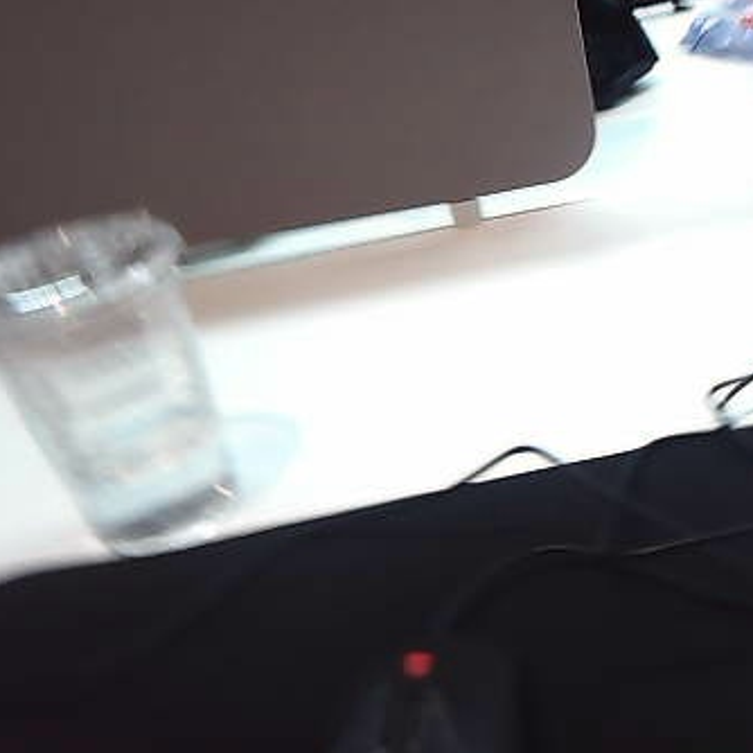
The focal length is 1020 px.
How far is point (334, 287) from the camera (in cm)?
67.9
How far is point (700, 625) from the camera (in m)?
0.324
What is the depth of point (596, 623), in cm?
33.5
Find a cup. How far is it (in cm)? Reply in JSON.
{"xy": [75, 312], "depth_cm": 38.5}
